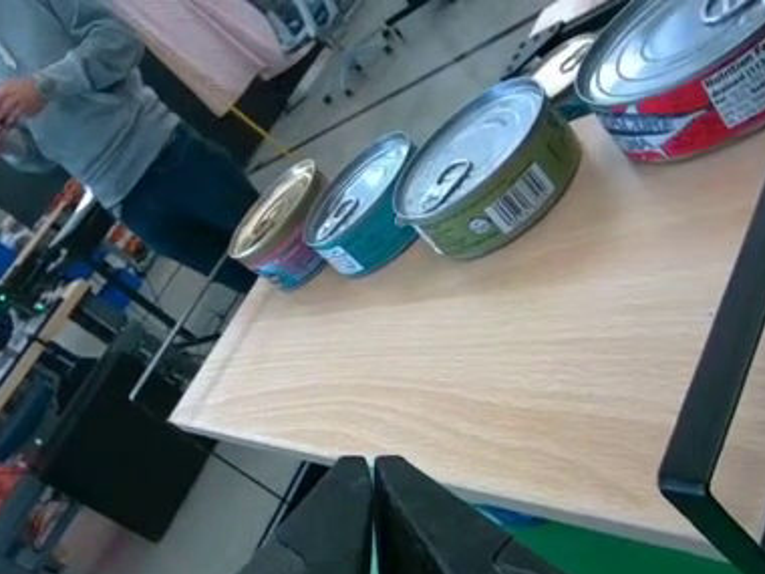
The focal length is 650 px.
If you packed items into a bag while scanning the picture left to right, would the red-labelled can at x=693, y=71 go in after the silver-lidded can at x=488, y=178? yes
To push the red-labelled can at x=693, y=71 away from the gripper, which side of it should your hand go on, left or right, as seen from the camera? left
